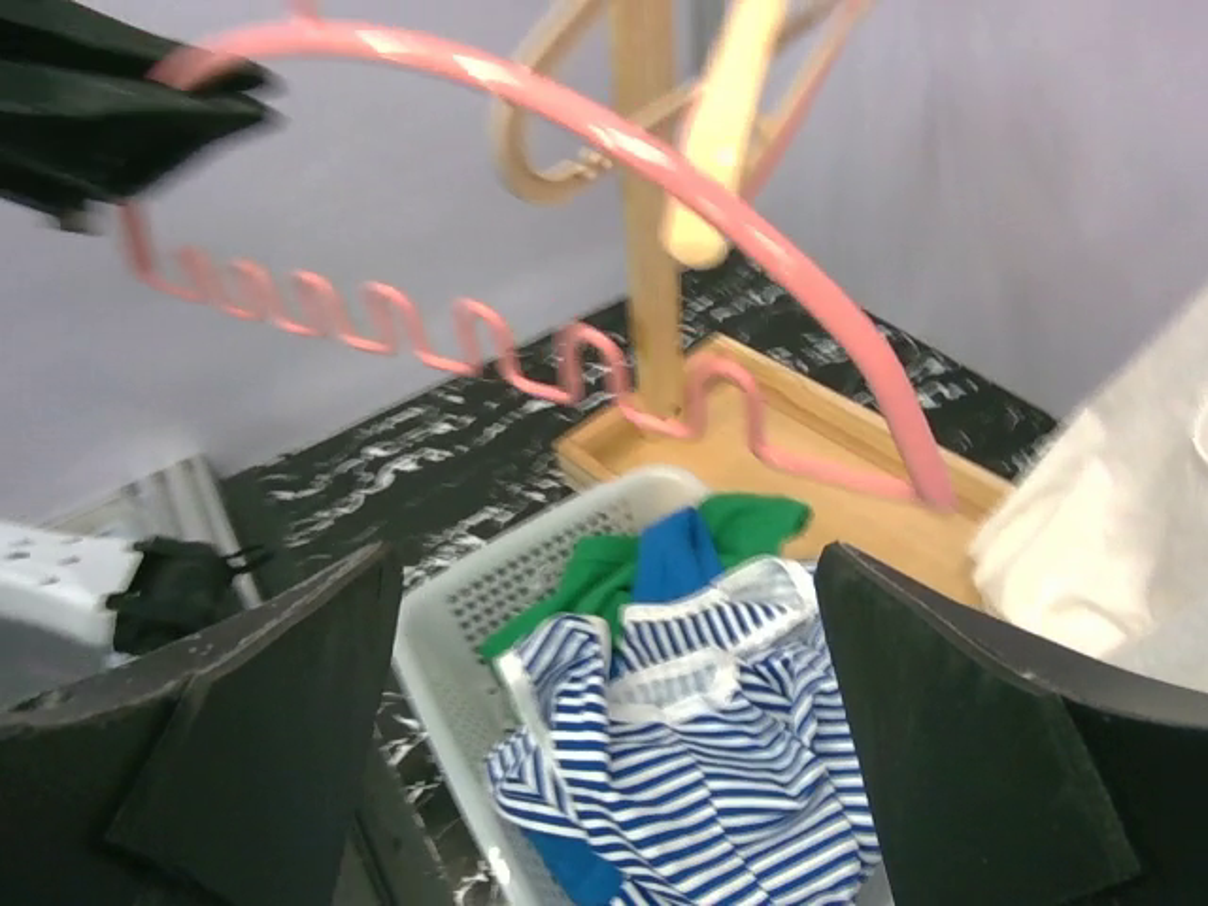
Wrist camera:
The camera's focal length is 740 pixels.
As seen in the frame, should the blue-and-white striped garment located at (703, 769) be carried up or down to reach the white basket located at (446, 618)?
up
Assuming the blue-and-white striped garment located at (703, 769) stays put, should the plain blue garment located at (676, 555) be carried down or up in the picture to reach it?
down
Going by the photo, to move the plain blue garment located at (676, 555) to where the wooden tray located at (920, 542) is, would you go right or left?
right
